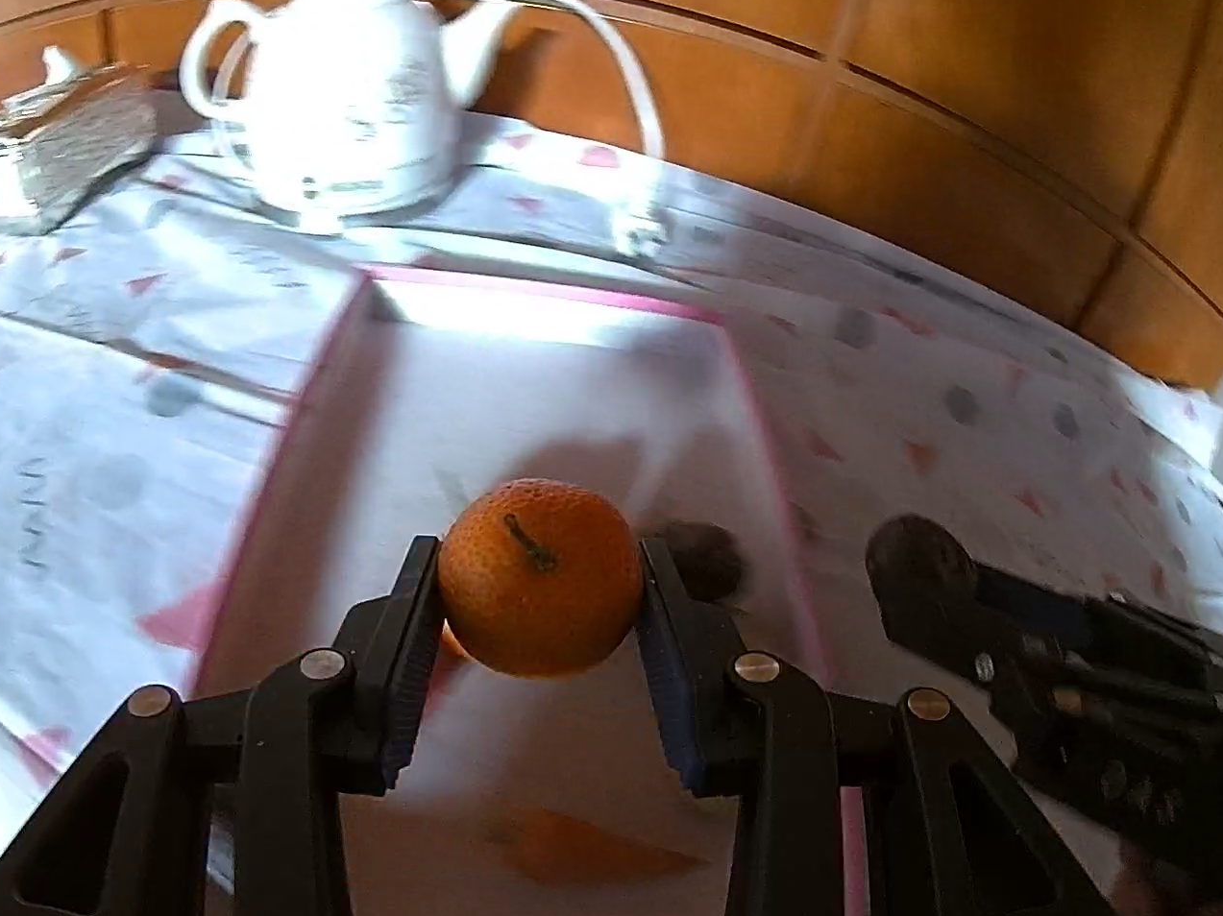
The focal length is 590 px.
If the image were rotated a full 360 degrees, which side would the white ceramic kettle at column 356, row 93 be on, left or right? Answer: Left
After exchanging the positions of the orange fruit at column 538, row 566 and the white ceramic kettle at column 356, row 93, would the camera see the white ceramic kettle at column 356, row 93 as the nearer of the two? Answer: Yes
